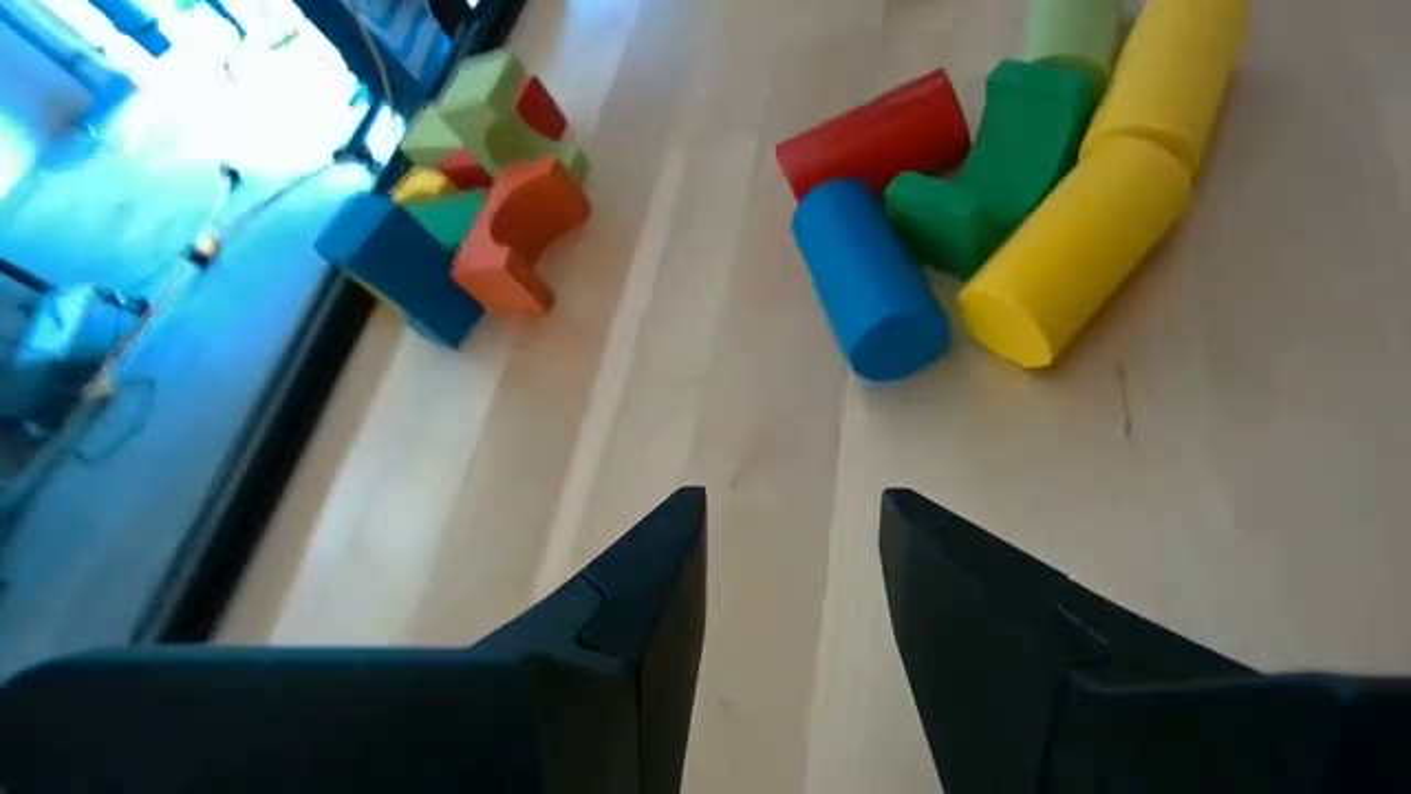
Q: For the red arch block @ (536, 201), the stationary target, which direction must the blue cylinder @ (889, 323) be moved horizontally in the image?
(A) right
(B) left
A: B
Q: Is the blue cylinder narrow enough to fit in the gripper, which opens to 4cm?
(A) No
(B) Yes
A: B
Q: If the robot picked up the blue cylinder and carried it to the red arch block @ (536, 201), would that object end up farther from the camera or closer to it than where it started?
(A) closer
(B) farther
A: B
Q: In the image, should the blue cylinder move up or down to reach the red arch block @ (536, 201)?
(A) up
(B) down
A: A
